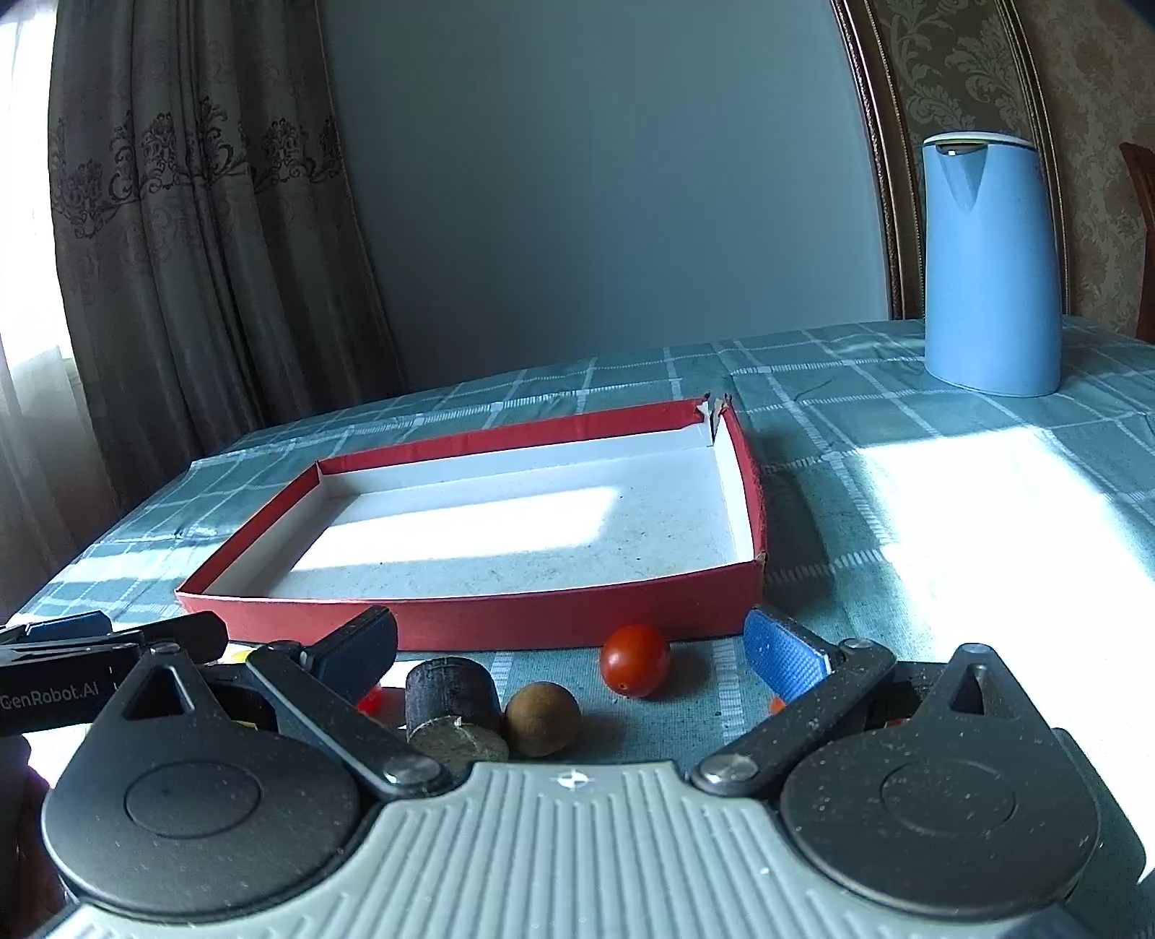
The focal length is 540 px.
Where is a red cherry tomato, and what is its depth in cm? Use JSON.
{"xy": [636, 659], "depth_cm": 18.2}
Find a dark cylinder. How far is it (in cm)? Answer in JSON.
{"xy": [452, 698], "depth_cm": 16.3}
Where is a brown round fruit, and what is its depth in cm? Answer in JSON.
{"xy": [542, 717], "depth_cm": 16.4}
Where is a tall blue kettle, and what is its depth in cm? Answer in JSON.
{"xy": [990, 261], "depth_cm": 32.1}
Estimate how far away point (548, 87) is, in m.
0.956
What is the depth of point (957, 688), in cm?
6.4
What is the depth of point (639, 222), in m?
1.043
